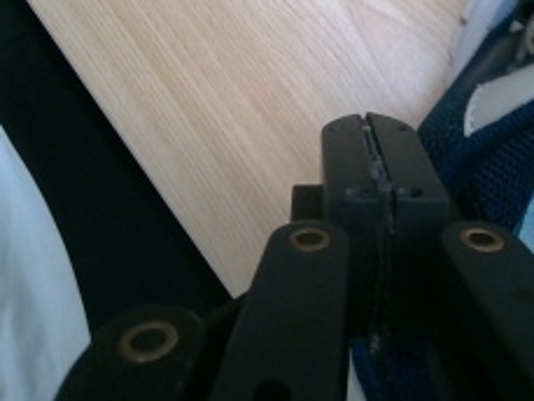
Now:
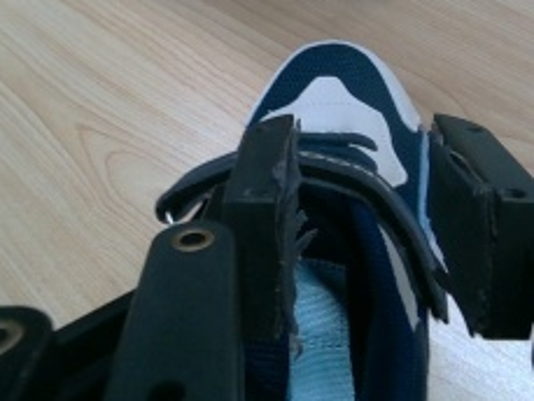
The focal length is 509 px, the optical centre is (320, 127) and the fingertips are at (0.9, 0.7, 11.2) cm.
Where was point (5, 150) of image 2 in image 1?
out of view
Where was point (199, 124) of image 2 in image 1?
out of view
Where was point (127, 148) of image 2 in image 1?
out of view
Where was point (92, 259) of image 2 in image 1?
[261, 60]
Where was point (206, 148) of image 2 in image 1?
out of view
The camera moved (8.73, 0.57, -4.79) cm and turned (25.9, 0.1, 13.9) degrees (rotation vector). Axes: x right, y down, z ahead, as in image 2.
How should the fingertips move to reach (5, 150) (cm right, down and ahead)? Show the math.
Match in image 1: out of view, so can't triangulate
Estimated depth ≈ 27.5 cm
Right of the camera ≈ -17.2 cm
Down from the camera ≈ 1.3 cm
From the fingertips = (right, down, depth) − fingertips = (-17.2, 1.3, 27.5) − (0.9, 0.7, 11.2) = (-18.1, 0.6, 16.3) cm
Would closing now pinch that exact spot? no
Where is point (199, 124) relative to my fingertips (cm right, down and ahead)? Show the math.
Match in image 1: out of view, so can't triangulate
Estimated depth ≈ 27.3 cm
Right of the camera = (x − centre x) × depth / focal length = (199 − 320) × 27.3 / 509 = -6.5 cm
Down from the camera = (y − centre y) × depth / focal length = (124 − 127) × 27.3 / 509 = -0.2 cm
From the fingertips = (right, down, depth) − fingertips = (-6.5, -0.2, 27.3) − (0.9, 0.7, 11.2) = (-7.4, -0.9, 16.1) cm
Would closing now pinch that exact spot? no
